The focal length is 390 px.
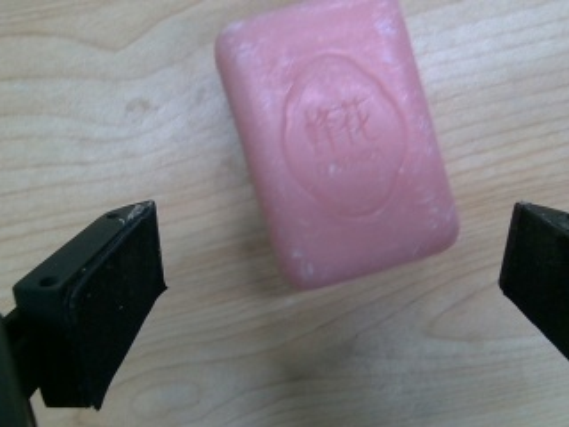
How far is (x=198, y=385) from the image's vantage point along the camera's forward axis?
136mm

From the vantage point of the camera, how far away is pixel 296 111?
10.1cm

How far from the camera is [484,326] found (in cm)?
13.4

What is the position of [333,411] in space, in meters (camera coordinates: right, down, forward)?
(0.017, 0.070, 0.136)

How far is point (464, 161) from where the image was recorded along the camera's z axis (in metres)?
0.13

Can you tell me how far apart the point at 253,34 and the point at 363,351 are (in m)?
0.11

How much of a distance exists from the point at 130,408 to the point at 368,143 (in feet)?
0.40

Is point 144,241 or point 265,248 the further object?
point 265,248

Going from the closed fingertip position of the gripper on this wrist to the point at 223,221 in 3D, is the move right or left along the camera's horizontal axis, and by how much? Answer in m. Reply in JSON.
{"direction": "left", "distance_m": 0.033}

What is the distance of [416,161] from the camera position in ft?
0.33

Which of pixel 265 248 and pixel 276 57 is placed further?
pixel 265 248

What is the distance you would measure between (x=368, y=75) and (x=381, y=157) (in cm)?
2.1

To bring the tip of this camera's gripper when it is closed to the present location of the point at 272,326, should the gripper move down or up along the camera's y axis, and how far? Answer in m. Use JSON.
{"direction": "down", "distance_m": 0.032}

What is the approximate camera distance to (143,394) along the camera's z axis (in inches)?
5.36

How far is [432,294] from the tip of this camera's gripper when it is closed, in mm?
50

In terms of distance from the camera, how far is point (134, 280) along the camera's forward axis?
8.4 centimetres

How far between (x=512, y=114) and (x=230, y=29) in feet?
0.32

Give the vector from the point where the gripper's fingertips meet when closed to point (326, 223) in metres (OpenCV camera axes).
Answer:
(-0.001, -0.005, -0.011)

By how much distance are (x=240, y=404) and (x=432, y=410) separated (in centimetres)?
6.8

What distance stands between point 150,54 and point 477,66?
4.36 inches

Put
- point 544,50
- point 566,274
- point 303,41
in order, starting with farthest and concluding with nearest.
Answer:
1. point 544,50
2. point 303,41
3. point 566,274

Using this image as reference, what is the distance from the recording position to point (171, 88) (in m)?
0.13

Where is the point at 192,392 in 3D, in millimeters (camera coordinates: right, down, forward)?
(-32, 63, 136)

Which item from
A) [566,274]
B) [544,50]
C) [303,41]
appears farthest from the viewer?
[544,50]

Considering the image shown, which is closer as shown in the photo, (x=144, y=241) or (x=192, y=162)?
(x=144, y=241)

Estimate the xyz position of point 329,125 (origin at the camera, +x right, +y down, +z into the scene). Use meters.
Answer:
(0.012, -0.023, 0.101)

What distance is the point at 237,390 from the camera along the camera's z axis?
0.14 meters
